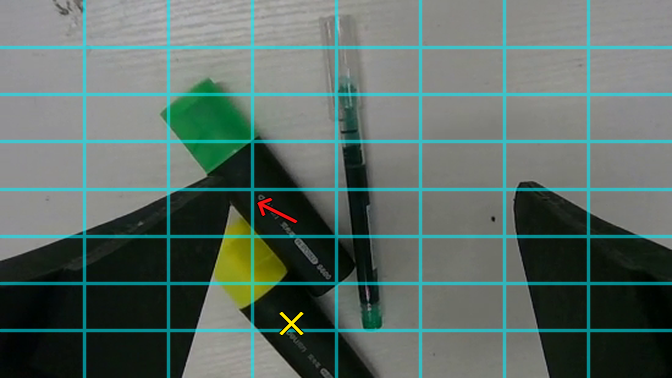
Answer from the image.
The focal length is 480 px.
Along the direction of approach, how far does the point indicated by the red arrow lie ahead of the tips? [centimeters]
2.3
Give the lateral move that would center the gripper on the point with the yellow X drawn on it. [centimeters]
3.6 left
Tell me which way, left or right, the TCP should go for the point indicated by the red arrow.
left
